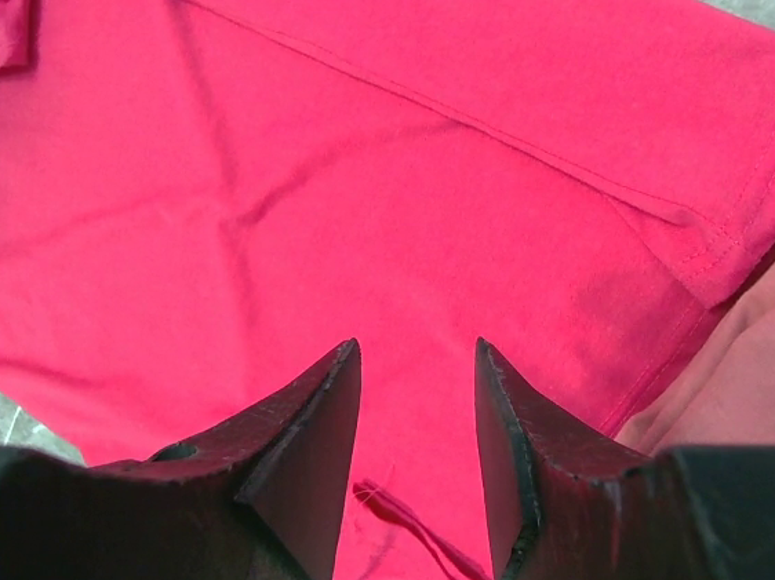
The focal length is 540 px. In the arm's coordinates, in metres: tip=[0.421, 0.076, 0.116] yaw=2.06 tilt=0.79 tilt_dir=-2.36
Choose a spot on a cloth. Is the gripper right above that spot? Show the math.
Cloth: pixel (255, 161)
Going straight down, the gripper lands at: (487, 300)
Gap right in the image: about -0.116 m
Gap up in the image: about 0.065 m
Image right, in the arm's axes = (cos(yaw), sin(yaw)) = (cos(2.06), sin(2.06)) = (-0.470, 0.883)
Image up, in the arm's axes = (-sin(yaw), cos(yaw)) = (-0.883, -0.470)
Move = gap right * image right + gap up * image up = -0.116 * (-0.470, 0.883) + 0.065 * (-0.883, -0.470) = (-0.003, -0.133) m
Target = tip + move = (0.421, 0.076) + (-0.003, -0.133) = (0.418, -0.057) m
Distance to move = sqrt((-0.003)^2 + (-0.133)^2) = 0.133 m
Lined up (within 0.02 m)? 0.133 >= 0.02, so no
